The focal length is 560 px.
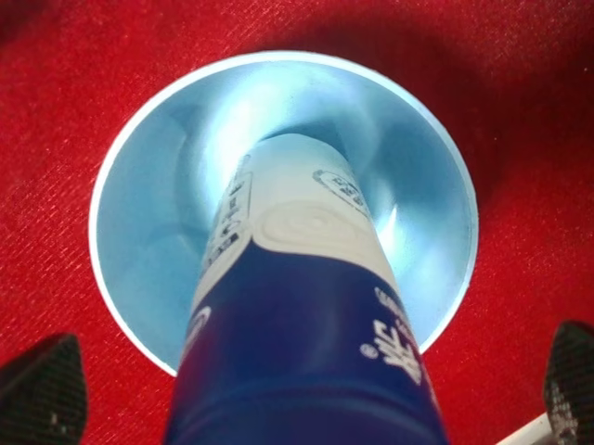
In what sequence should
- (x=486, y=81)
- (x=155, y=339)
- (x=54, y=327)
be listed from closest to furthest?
(x=155, y=339) < (x=486, y=81) < (x=54, y=327)

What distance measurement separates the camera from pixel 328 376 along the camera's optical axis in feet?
0.279

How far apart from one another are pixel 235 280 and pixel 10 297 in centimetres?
16.2

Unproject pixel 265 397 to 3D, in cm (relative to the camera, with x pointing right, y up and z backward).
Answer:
(-0.5, -2.5, -8.2)

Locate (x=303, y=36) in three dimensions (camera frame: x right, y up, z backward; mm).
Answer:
(1, 67, -199)

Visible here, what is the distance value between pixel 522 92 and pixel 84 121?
0.161m

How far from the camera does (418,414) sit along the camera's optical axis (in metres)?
0.087

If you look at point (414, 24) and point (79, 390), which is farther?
point (414, 24)

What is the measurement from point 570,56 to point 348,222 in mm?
129

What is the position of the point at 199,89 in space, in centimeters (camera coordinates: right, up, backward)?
(-3.2, 4.2, -17.2)

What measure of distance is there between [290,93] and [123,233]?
7.5 cm

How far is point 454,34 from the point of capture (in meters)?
0.202

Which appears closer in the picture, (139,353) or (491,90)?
(491,90)

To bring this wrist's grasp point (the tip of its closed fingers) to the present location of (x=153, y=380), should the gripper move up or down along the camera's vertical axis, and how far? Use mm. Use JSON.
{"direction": "down", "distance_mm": 39}

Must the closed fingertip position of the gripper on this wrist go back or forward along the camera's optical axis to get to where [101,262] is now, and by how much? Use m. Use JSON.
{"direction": "forward", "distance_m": 0.044}

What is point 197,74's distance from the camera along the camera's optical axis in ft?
0.475

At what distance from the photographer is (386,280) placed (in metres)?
0.118

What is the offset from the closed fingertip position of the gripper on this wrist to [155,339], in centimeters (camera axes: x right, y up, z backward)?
(-5.1, -0.7, -5.8)

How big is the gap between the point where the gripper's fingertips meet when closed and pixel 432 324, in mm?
70

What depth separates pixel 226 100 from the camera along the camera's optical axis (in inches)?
7.85

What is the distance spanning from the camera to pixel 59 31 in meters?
0.195

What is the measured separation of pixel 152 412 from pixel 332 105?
0.161 m

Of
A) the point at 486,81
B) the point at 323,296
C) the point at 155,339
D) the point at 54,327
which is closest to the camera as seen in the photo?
the point at 323,296

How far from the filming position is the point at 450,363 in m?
0.256

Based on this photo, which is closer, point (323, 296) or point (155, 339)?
point (323, 296)

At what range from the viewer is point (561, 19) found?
7.96 inches
